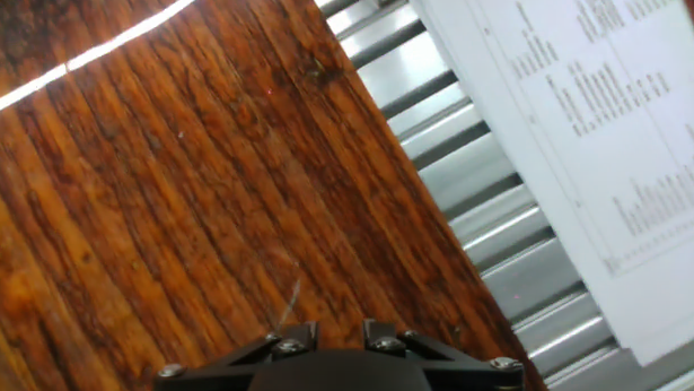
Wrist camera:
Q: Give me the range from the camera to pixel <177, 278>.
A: 13.2 inches
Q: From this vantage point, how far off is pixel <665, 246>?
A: 12.6 inches
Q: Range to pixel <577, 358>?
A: 12.7 inches
